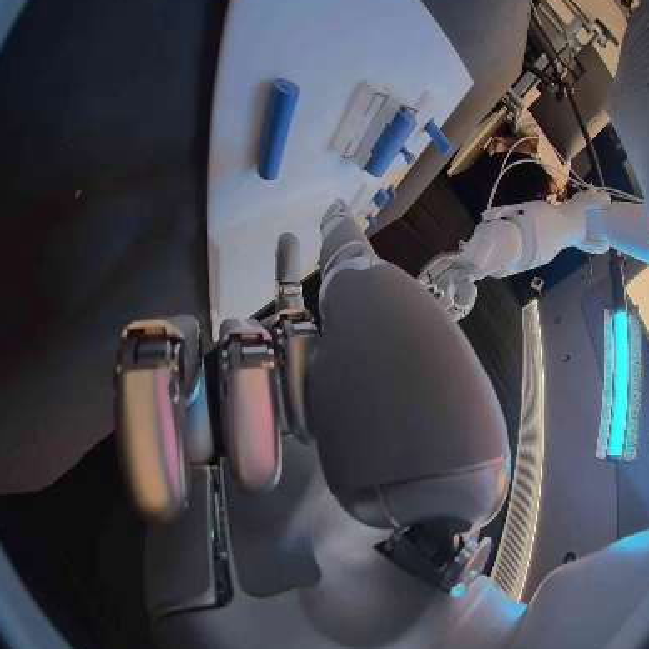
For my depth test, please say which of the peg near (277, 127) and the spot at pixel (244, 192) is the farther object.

I'd go with the spot at pixel (244, 192).

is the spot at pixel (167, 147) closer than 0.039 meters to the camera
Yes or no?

no

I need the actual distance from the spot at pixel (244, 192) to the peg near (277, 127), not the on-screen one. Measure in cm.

~5.3 centimeters

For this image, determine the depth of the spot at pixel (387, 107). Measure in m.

The spot at pixel (387, 107) sits about 0.137 meters away.

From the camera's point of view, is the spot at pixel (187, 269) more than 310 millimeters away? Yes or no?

no

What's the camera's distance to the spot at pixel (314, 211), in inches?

Around 9.3 inches.

